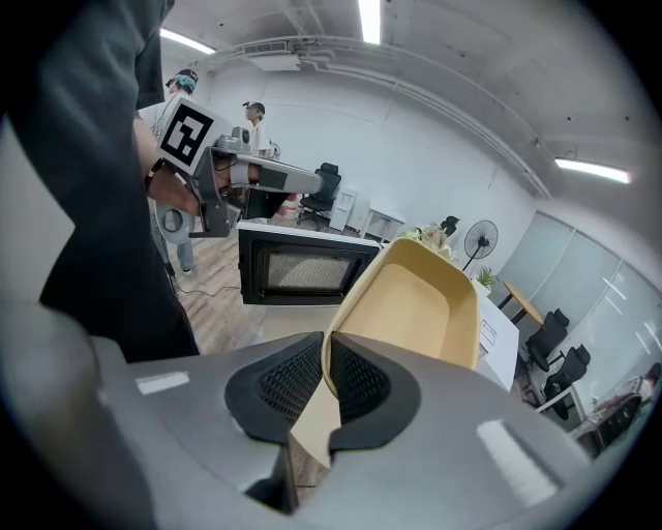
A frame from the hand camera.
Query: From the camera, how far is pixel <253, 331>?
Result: 1138 mm, roughly.
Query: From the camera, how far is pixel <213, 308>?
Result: 1149 mm, roughly.
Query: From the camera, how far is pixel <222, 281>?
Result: 1422 mm, roughly.
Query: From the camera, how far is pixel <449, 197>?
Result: 2660 mm, roughly.
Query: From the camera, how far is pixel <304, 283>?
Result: 457 mm, roughly.
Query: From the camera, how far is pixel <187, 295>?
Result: 1130 mm, roughly.
